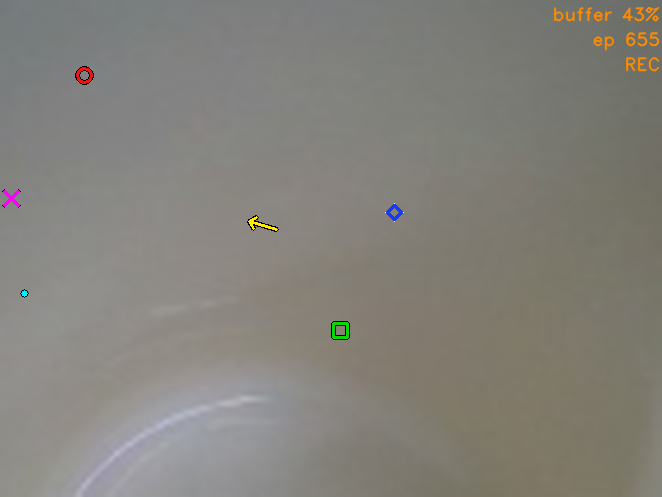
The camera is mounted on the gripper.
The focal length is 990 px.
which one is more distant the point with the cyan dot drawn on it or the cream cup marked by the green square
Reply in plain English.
Between the cream cup marked by the green square and the point with the cyan dot drawn on it, the one that lies farther from the camera is the cream cup marked by the green square.
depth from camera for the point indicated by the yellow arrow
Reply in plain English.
The distance from the camera to the point indicated by the yellow arrow is 5in.
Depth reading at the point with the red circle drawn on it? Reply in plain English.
The depth at the point with the red circle drawn on it is 4in.
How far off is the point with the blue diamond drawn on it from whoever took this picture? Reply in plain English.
From where the picture was taken, the point with the blue diamond drawn on it is about 5in away.
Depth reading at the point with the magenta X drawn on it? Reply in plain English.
The camera sees the point with the magenta X drawn on it at a depth of 4in.
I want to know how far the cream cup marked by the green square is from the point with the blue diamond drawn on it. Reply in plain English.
The estimated distance from the point with the blue diamond drawn on it to the cream cup marked by the green square is 1in.
